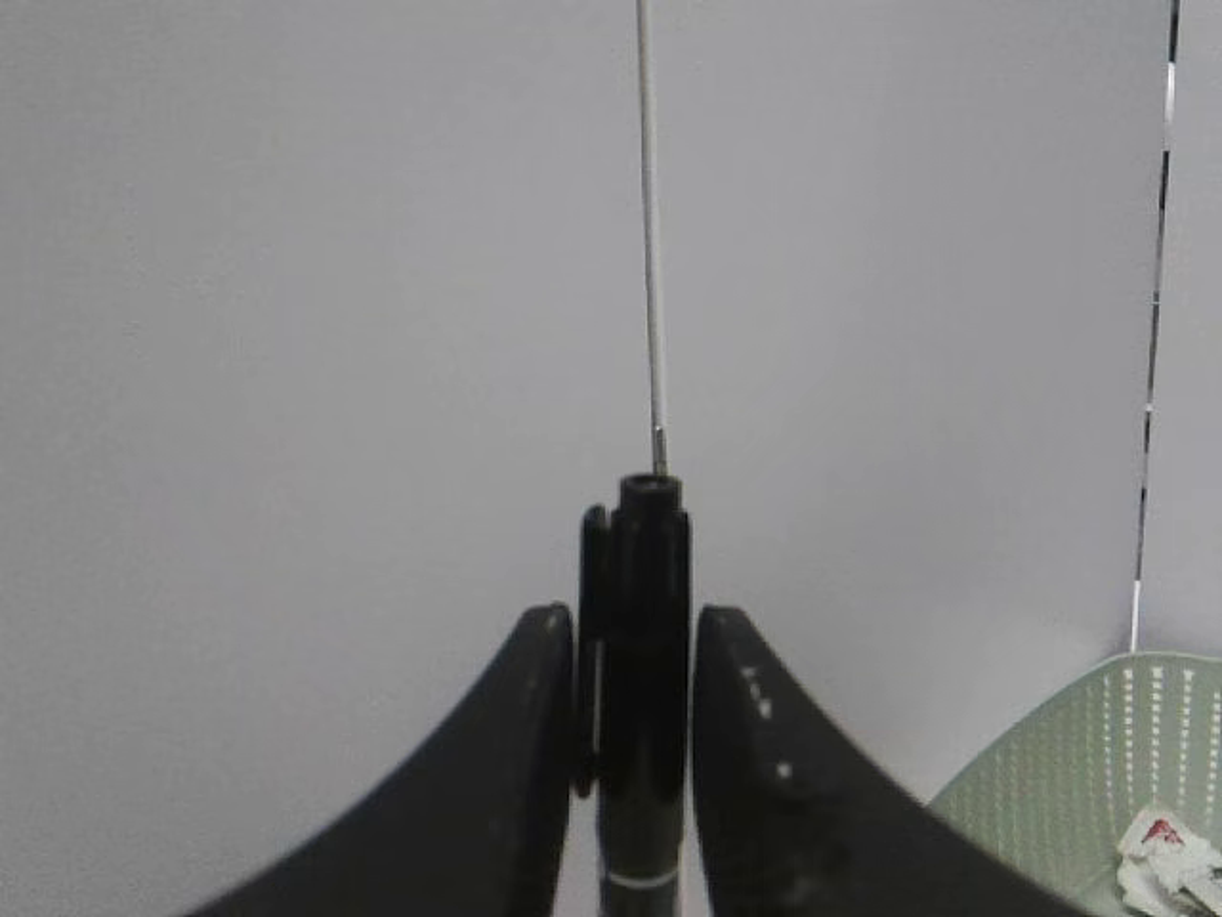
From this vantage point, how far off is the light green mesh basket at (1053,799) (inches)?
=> 14.4 inches
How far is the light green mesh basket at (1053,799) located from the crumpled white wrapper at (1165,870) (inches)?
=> 2.1 inches
